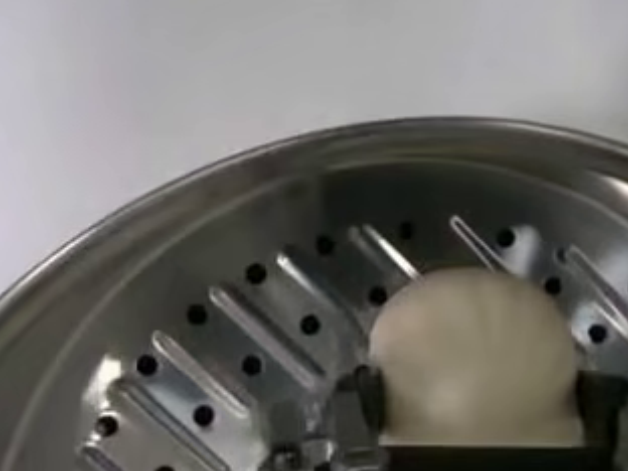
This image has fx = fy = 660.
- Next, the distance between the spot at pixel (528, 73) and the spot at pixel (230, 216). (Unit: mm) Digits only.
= 223
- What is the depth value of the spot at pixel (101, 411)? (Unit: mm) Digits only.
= 233
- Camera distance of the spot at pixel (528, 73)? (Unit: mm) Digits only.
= 366
